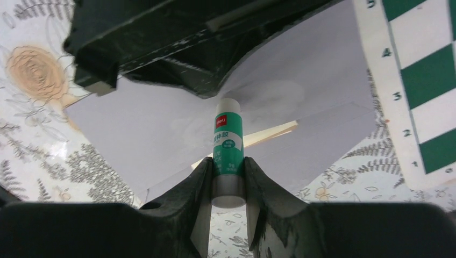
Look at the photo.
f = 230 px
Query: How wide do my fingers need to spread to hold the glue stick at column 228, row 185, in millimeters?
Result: It's about 18 millimeters across.
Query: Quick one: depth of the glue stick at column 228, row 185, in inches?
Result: 4.9 inches.
